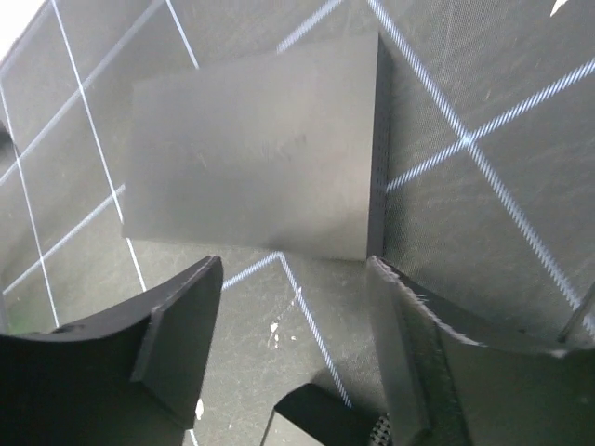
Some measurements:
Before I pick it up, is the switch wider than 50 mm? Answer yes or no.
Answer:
Yes
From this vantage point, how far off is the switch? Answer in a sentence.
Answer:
The switch appears at a camera distance of 182 mm.
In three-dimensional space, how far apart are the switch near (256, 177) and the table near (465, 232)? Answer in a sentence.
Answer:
The switch and the table sit about 101 mm from each other.
